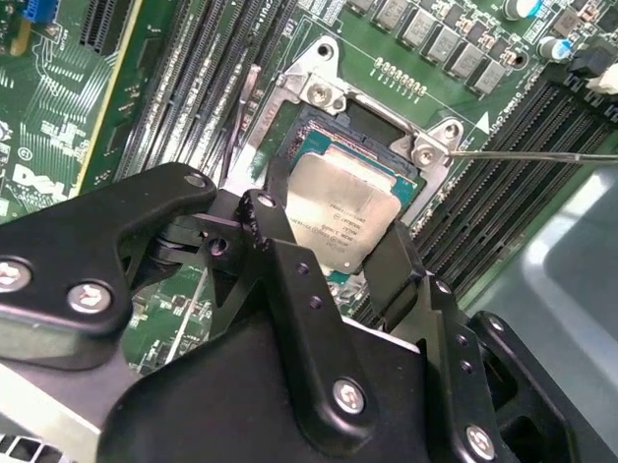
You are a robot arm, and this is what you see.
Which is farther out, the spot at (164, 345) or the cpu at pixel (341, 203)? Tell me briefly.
My answer is the spot at (164, 345).
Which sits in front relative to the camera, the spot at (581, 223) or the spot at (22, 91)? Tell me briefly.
Going with the spot at (22, 91).
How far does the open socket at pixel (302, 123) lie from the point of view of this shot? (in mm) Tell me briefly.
It's 143 mm away.
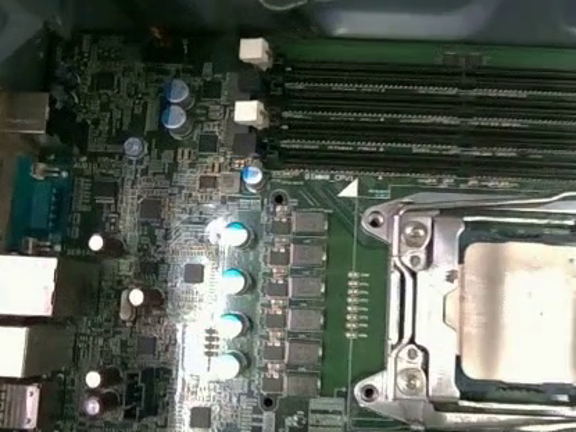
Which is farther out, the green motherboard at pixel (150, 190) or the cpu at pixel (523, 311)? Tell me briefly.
My answer is the green motherboard.
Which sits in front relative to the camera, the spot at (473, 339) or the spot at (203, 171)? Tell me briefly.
Going with the spot at (473, 339).
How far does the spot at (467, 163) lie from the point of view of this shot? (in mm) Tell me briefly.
It's 180 mm away.
